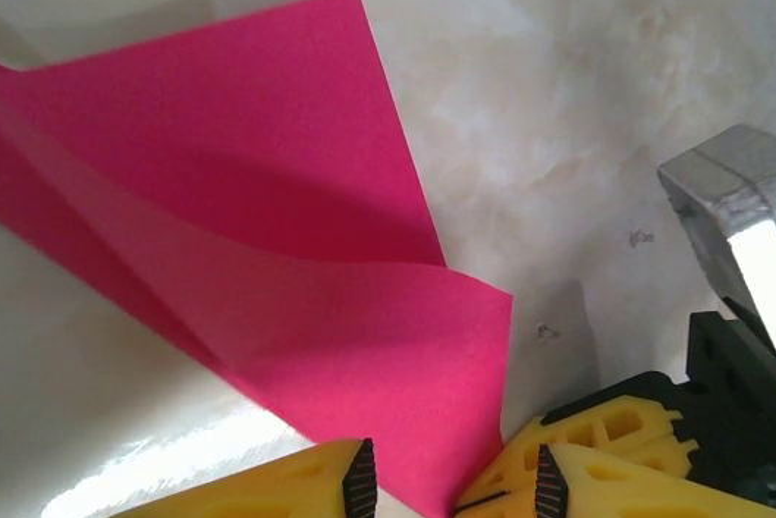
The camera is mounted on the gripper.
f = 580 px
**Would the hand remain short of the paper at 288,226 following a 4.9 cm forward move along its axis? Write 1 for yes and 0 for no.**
0

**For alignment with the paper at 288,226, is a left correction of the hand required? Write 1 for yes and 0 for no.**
1

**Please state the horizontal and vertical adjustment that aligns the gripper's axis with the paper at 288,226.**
left: 3.4 cm / up: 2.7 cm

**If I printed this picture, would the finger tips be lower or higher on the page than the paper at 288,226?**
lower

